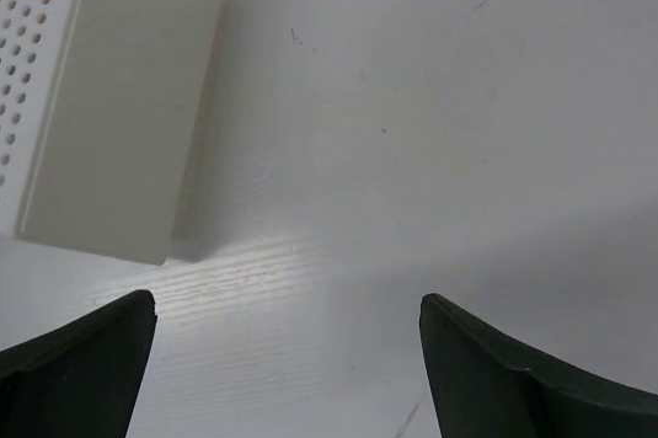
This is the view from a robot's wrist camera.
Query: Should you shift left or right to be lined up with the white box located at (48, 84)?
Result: left
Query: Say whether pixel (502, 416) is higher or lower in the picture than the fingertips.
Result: lower
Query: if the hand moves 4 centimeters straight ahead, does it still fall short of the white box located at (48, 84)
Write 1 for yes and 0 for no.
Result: 1
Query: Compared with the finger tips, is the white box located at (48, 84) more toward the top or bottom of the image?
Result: top
